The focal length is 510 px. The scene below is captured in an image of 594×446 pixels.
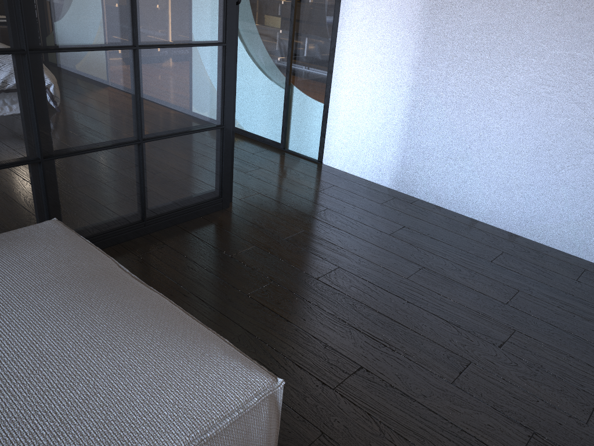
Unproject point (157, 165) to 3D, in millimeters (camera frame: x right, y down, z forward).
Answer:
(-616, -270, 2272)

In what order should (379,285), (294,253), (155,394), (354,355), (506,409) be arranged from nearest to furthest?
1. (155,394)
2. (506,409)
3. (354,355)
4. (379,285)
5. (294,253)

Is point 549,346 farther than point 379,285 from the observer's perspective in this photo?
No

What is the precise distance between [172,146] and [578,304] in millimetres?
1860

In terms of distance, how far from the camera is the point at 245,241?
93.5 inches

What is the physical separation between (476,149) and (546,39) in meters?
0.61

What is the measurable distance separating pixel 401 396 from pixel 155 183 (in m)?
1.39

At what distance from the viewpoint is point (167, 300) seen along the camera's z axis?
1.32m

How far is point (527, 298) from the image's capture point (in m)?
2.14

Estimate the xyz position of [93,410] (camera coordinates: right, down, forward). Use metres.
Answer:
(-0.37, 0.34, 0.94)

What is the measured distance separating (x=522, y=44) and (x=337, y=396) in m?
1.88

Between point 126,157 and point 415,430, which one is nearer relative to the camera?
point 415,430

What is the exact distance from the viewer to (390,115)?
9.87ft

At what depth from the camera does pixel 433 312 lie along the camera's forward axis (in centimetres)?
199

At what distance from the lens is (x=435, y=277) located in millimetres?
2227

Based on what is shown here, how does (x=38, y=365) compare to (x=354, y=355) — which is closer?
(x=38, y=365)

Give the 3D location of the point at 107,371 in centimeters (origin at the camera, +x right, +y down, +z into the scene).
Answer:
(-37, 29, 102)

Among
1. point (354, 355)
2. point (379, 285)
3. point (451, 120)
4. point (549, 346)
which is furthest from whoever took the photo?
point (451, 120)

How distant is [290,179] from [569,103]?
1.53 m

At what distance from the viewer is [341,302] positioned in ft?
6.53

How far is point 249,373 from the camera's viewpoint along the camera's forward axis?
1095mm

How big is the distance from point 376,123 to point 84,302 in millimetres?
2267

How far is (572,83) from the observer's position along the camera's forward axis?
2.34m
